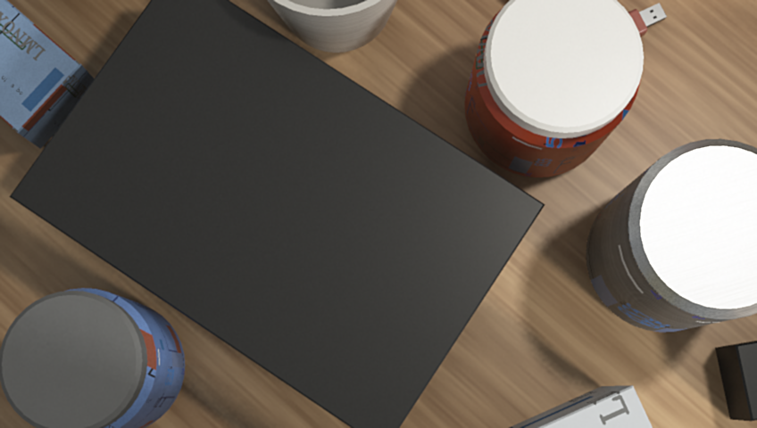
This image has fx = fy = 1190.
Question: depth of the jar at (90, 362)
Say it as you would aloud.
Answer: Forty-eight centimetres

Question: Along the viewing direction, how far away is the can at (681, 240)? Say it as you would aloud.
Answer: Forty-eight centimetres

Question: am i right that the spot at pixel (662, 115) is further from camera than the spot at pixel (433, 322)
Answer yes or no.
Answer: Yes

